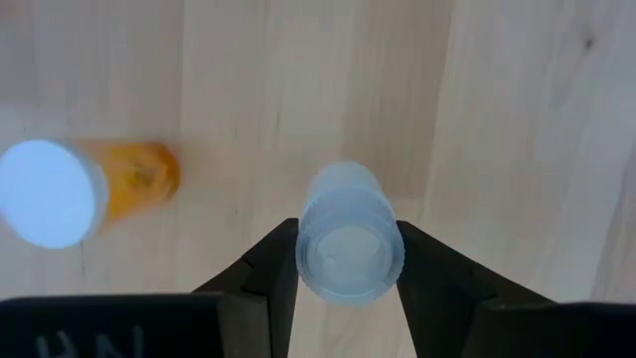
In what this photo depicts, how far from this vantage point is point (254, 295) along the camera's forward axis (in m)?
0.06

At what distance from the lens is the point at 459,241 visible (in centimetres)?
17.5

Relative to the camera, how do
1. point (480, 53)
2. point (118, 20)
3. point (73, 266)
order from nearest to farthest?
point (480, 53)
point (118, 20)
point (73, 266)

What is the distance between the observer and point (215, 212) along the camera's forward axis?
19.2 centimetres

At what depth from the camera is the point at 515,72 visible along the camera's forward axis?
15.8 cm

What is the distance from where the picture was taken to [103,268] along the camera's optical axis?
8.24 inches

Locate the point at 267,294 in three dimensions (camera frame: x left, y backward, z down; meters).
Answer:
(0.010, -0.061, 0.021)

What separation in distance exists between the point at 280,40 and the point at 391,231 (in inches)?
5.04

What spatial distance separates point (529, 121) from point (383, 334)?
141 mm

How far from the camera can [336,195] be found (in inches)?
3.87

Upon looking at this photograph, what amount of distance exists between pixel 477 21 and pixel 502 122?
5.2 centimetres

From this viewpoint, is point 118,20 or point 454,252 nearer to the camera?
point 454,252

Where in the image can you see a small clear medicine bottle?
(348, 240)

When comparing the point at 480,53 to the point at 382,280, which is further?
the point at 480,53

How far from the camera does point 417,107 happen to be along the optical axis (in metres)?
0.17

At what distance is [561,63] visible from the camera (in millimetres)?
155

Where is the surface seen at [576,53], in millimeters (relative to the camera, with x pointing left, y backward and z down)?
(-124, -154, -62)
